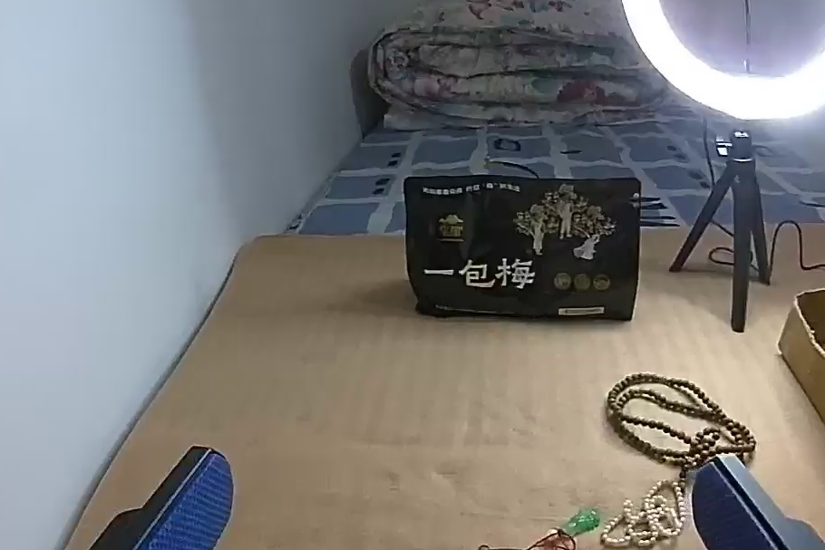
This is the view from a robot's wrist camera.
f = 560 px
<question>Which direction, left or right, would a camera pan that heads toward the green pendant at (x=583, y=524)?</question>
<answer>right</answer>
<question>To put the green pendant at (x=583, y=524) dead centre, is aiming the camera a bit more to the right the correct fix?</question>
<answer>yes</answer>
